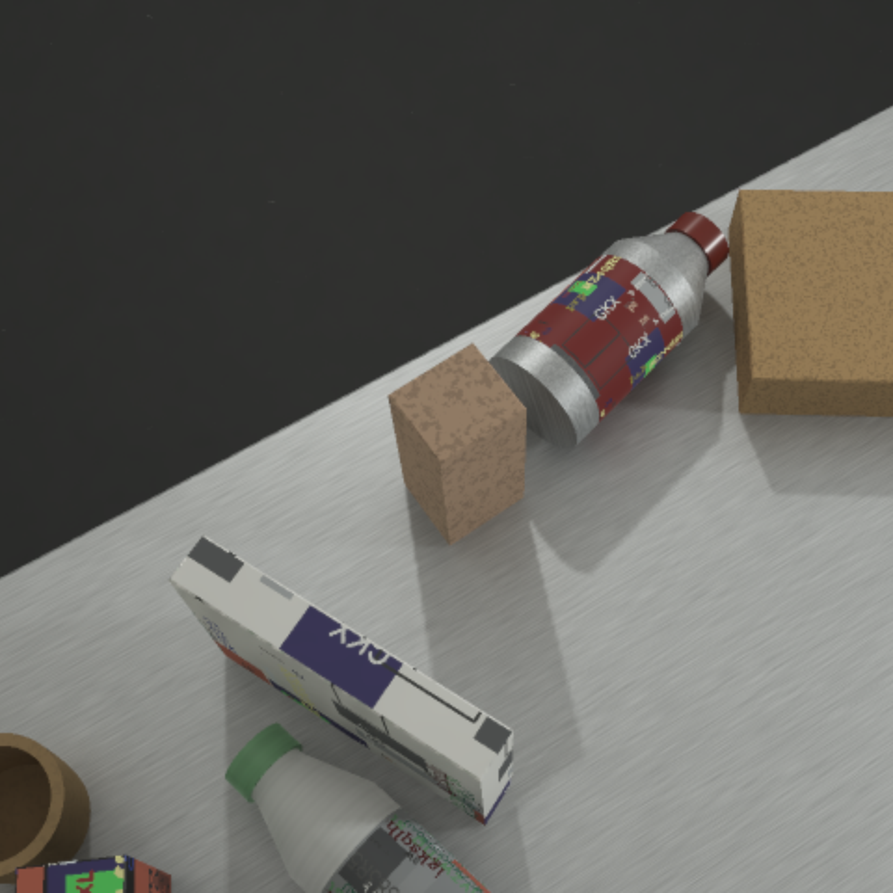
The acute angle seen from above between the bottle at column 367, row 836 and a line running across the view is 42°.
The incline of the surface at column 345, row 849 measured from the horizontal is 6°.
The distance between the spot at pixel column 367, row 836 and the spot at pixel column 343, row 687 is 7.1 cm.
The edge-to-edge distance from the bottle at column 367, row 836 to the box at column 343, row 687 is 1.2 cm.
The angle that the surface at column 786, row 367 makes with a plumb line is 90°.
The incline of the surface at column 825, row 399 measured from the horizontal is 90°.
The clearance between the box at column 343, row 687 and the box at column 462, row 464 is 7.4 cm.
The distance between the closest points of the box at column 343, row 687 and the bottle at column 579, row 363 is 13.8 cm.
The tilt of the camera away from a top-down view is 25°.
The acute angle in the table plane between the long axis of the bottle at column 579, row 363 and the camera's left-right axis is 46°.
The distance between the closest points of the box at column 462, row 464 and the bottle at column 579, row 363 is 2.0 cm.
